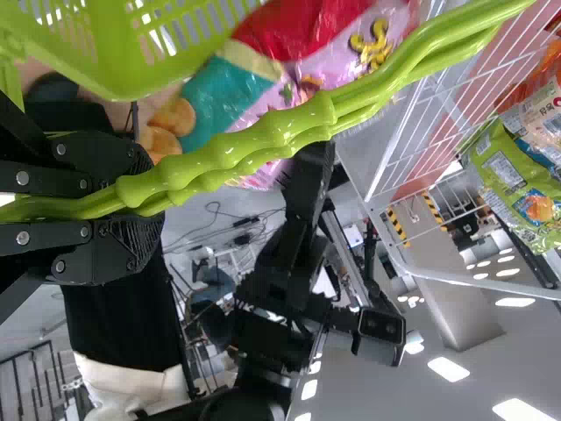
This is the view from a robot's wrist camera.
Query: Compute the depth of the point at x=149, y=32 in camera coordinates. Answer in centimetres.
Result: 29.5 centimetres
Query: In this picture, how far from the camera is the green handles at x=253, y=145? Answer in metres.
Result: 0.131 metres
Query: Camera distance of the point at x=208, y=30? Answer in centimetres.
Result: 29.4 centimetres
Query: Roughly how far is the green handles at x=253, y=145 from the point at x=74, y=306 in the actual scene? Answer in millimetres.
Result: 1200 millimetres
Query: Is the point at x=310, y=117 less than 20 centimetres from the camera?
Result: yep
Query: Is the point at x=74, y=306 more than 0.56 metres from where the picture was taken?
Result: yep
